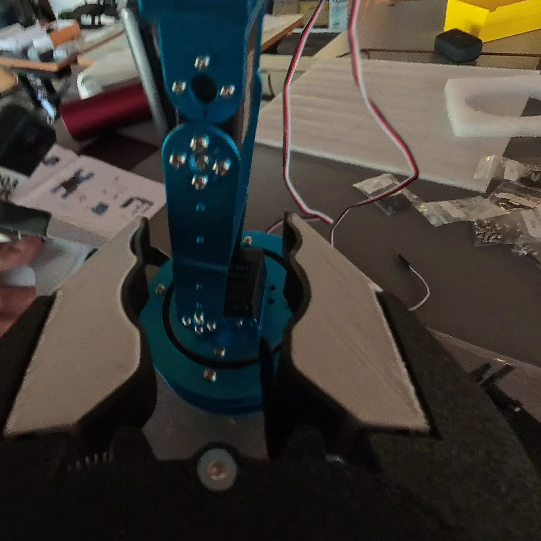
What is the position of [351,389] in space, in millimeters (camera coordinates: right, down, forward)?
(15, 23, 72)

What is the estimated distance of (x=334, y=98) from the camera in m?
0.52

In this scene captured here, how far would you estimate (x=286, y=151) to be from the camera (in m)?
0.42

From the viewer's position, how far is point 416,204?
362 millimetres

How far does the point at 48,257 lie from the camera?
202 millimetres

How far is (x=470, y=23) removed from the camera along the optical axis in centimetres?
120.6

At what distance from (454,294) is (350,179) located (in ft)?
0.55

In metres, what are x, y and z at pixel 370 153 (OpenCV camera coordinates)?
(0.114, -0.141, 0.419)

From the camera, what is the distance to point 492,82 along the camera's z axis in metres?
0.46

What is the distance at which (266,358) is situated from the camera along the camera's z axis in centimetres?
17.9

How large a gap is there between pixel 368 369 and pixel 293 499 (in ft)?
0.11

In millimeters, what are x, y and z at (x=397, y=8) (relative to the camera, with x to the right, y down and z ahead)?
(554, -1188, 1572)

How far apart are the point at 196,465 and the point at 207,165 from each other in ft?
0.27

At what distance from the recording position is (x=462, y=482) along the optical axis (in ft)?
0.20

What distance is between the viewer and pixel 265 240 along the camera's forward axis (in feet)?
0.80

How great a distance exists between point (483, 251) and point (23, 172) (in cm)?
39.7

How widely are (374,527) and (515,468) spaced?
29mm

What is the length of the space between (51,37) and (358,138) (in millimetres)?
3130
